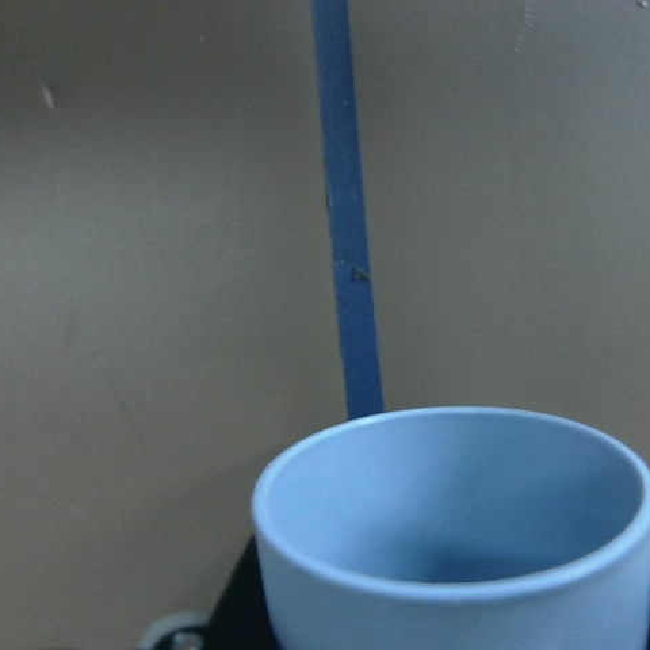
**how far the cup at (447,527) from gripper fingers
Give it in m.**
0.007

